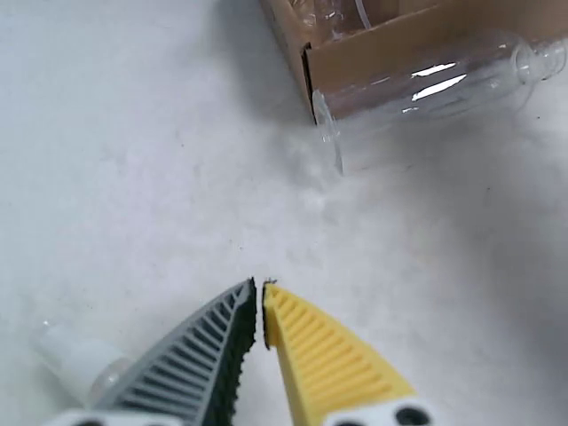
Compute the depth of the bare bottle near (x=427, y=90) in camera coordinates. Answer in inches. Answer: 8.5in.
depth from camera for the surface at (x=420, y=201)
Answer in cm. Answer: 18.9cm.
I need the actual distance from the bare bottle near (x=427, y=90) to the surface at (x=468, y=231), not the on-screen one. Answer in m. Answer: 0.082m.
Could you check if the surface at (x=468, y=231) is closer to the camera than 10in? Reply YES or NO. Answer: YES.
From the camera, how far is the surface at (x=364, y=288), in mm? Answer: 175mm.
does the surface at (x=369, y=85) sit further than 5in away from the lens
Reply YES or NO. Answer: YES.
